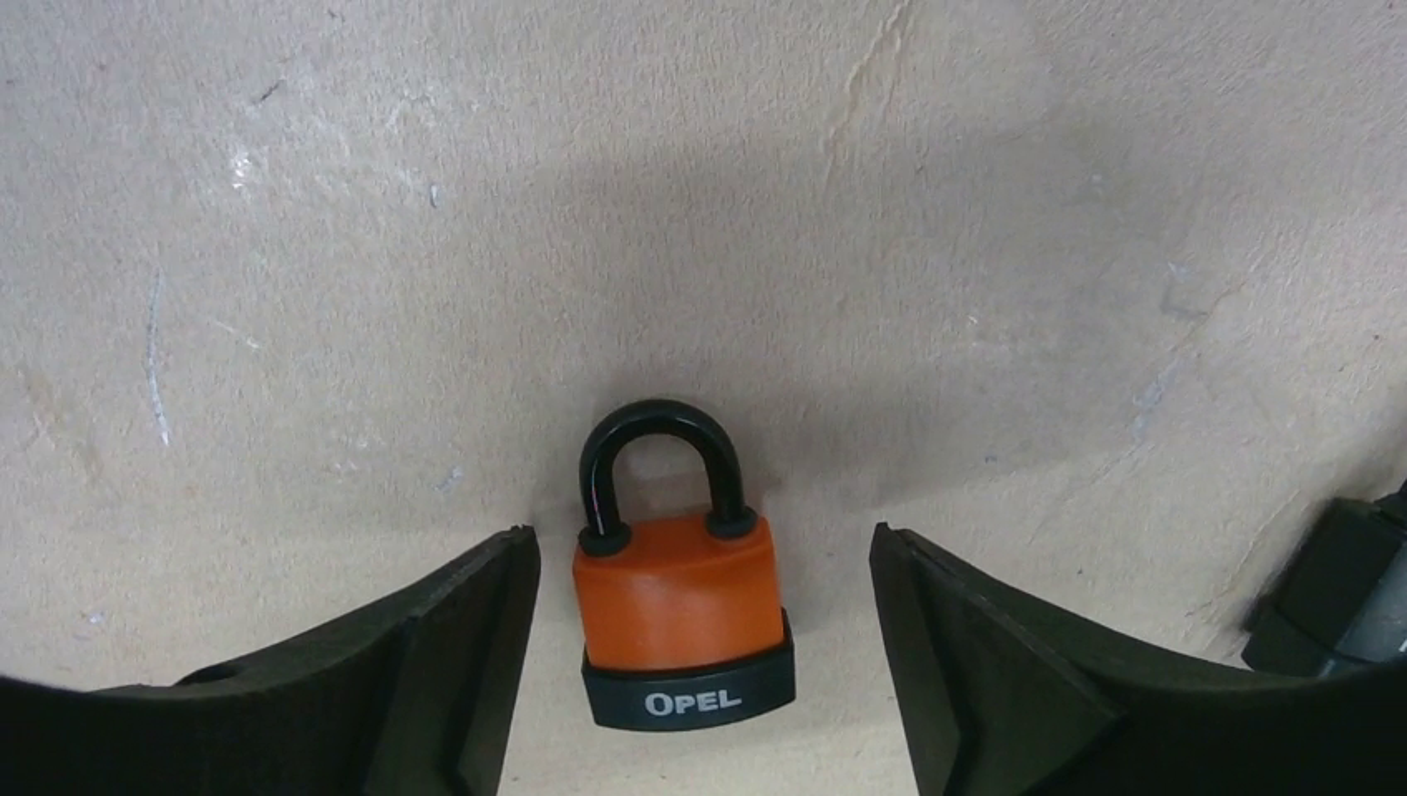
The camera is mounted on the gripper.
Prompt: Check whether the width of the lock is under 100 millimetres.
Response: yes

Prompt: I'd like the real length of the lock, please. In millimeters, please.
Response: In real life, the lock is about 71 millimetres long.

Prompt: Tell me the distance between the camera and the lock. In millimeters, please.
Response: The estimated depth of the lock from the camera is 150 millimetres.

